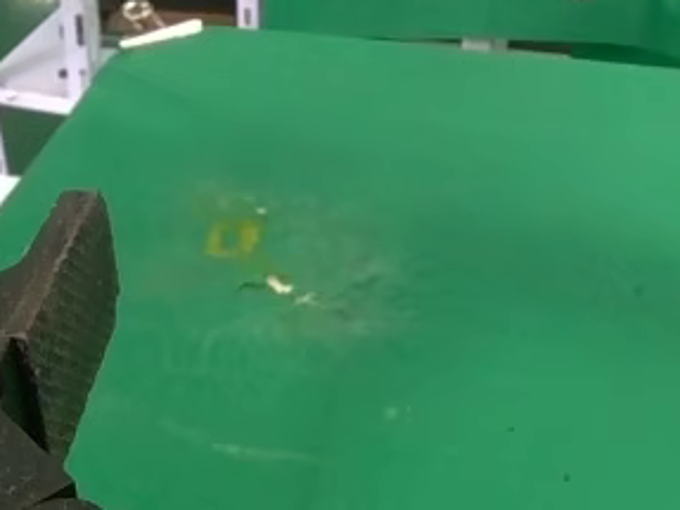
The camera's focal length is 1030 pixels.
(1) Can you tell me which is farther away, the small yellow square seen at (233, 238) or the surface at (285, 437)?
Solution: The small yellow square seen at (233, 238)
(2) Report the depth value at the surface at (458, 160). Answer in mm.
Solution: 724 millimeters
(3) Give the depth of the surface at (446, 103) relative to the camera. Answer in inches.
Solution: 30.7 inches
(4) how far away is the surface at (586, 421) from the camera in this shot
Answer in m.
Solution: 0.539 meters
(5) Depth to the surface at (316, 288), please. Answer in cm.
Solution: 61.3 centimeters
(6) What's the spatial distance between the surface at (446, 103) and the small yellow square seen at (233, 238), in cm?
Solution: 22.4 centimeters
